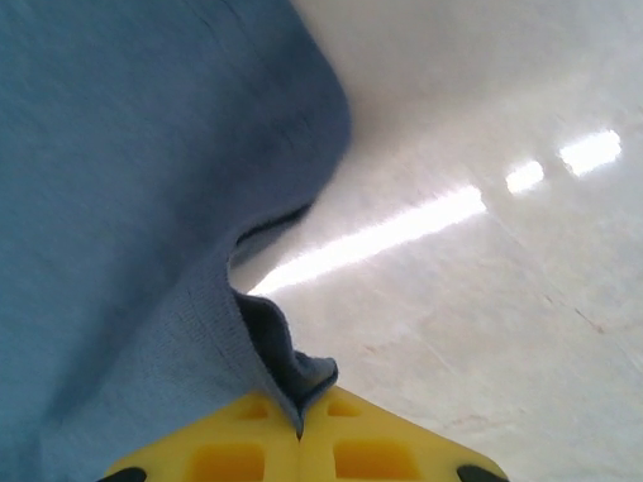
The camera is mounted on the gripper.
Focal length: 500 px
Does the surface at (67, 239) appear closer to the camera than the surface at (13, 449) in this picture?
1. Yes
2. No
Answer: 1
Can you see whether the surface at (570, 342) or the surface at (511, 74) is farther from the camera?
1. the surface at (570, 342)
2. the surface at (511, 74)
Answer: 1
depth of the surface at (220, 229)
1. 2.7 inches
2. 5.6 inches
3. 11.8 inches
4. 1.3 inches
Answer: 2
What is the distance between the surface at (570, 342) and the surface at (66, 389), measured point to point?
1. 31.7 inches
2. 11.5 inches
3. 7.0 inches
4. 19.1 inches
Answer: 3
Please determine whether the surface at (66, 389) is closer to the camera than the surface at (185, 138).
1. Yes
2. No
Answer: 2
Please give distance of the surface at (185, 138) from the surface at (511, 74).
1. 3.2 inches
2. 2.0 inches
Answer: 1
